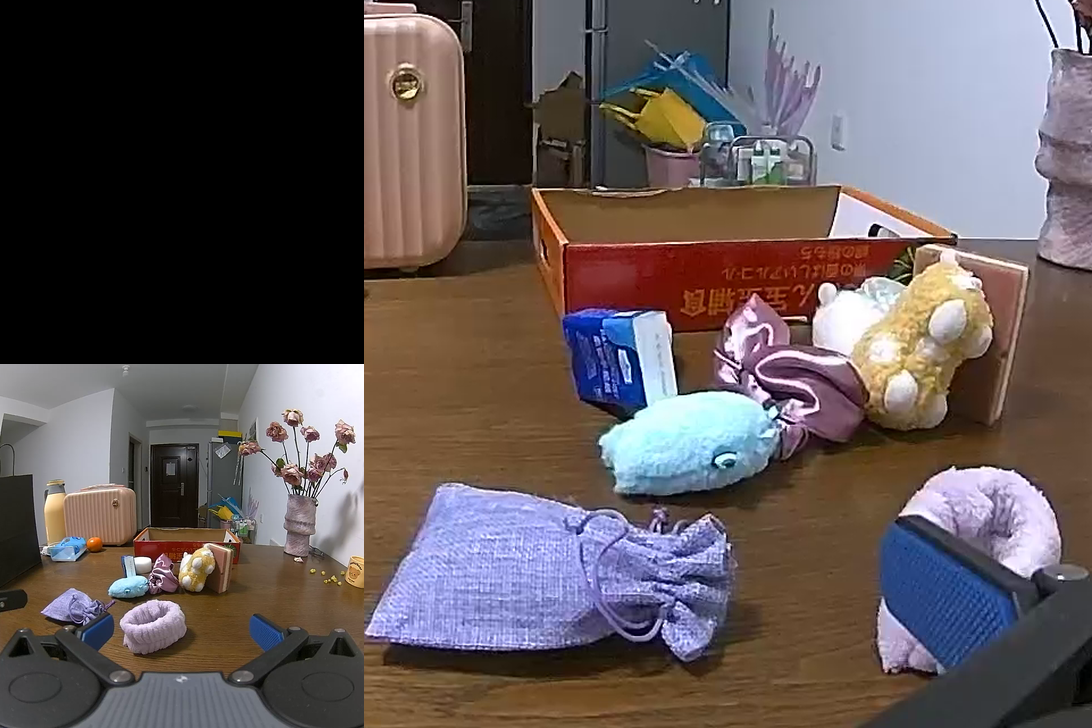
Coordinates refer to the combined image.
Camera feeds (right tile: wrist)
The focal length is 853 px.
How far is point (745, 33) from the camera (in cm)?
304.9
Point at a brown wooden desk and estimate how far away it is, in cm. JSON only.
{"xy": [391, 397], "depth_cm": 52.7}
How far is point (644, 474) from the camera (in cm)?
40.8
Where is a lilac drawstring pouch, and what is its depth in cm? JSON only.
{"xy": [556, 585], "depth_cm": 29.6}
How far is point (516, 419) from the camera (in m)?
0.501
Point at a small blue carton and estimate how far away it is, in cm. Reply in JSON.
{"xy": [619, 358], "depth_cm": 48.0}
